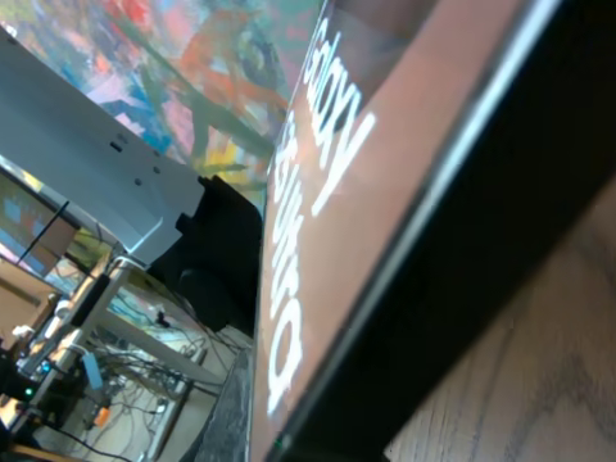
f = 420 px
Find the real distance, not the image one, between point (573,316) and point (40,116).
They're about 12.6 inches apart.
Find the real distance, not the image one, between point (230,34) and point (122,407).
They're about 116.7 inches apart.
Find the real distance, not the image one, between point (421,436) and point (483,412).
They're about 1.6 inches apart.
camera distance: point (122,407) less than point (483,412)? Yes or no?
no
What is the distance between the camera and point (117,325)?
Depth: 56.4 inches.
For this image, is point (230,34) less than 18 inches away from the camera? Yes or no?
no
